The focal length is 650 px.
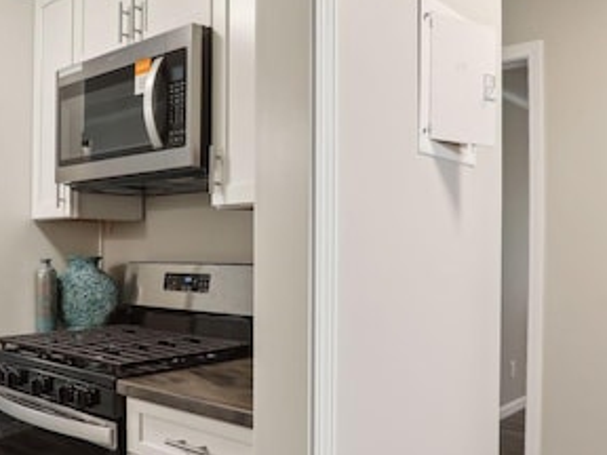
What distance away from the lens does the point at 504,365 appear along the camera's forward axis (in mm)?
4926

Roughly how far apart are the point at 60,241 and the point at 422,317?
1.87 meters

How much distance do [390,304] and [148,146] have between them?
42.1 inches

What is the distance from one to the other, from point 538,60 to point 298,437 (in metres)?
2.12

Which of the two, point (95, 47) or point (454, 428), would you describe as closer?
point (454, 428)

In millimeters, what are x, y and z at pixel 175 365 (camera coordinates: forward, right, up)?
(1921, -382, -415)

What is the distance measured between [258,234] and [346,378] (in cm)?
34

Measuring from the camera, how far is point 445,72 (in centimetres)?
155

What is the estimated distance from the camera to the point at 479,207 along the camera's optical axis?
5.81ft

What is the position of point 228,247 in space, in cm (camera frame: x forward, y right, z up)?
(251, -29, -8)

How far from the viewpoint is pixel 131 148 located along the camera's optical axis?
7.05ft

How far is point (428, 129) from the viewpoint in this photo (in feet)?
4.93

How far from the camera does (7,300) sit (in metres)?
2.60

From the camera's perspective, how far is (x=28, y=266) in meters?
2.68

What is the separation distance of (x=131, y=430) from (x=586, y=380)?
184 centimetres

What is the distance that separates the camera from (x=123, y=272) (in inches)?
113

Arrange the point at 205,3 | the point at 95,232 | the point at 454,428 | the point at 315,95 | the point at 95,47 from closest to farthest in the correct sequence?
1. the point at 315,95
2. the point at 454,428
3. the point at 205,3
4. the point at 95,47
5. the point at 95,232

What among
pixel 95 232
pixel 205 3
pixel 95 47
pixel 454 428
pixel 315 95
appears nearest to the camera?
pixel 315 95

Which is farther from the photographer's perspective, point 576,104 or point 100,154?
point 576,104

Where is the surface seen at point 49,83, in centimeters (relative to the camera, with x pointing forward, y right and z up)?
(263, -102, 58)

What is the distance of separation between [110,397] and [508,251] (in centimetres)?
361

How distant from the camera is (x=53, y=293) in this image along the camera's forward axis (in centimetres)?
267

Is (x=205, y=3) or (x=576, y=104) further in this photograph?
(x=576, y=104)
